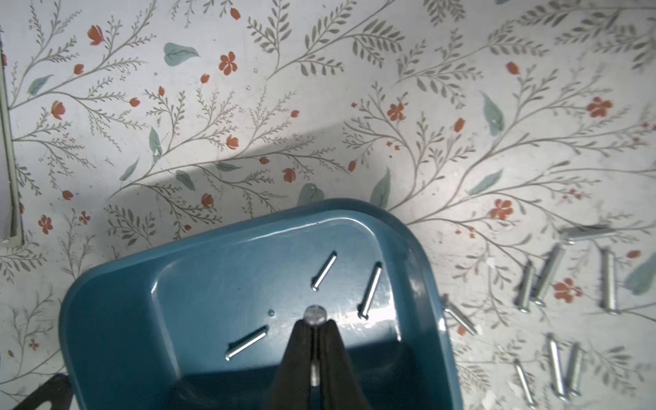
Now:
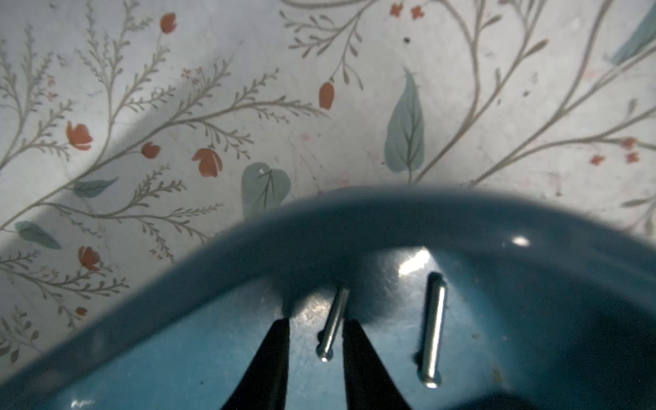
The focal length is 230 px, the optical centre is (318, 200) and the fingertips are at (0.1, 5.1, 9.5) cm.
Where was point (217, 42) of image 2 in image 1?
[313, 128]
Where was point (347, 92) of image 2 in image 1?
[361, 167]
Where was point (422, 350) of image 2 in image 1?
[363, 302]
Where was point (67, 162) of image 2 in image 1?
[220, 151]
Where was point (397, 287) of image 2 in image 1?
[358, 262]
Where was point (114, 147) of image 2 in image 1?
[247, 152]
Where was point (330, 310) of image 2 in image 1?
[322, 266]
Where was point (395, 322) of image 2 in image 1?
[353, 282]
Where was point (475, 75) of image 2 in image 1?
[414, 180]
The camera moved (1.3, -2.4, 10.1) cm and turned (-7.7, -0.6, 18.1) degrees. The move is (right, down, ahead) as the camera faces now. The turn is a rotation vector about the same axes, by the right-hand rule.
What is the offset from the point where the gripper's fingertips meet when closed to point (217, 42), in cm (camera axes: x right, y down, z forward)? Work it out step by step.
Same point in image 1: (313, 128)
Lens distortion: small
With the camera's turn undone = (313, 128) rotated by (7.7, 0.6, -18.1) degrees = (287, 98)
Disparity in x = 287 - 217 = 70 px
Pixels from centre = 287 - 318 = -31 px
Depth = (focal length * move right - pixels from centre * move ahead) / disparity = (230 * 1.3 - (-31) * 10.1) / 70 = (299 - (-313.1)) / 70 = 612.1 / 70 = 8.7 cm
Right of the camera ~ -3.8 cm
Down from the camera ~ -5.6 cm
From the fingertips = (right, down, depth) - fingertips = (-3.8, -5.6, 8.7) - (0.1, 5.1, 9.5) = (-3.9, -10.7, -0.8) cm
Between the fingers? no
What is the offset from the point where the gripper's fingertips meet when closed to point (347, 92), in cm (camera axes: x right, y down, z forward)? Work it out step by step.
Same point in image 1: (361, 167)
Lens distortion: small, but non-square pixels can throw off triangulation
Depth ~ 8.4 cm
Right of the camera ~ 1.1 cm
Down from the camera ~ -3.7 cm
From the fingertips = (right, down, depth) - fingertips = (1.1, -3.7, 8.4) - (0.1, 5.1, 9.5) = (1.0, -8.8, -1.1) cm
Between the fingers? no
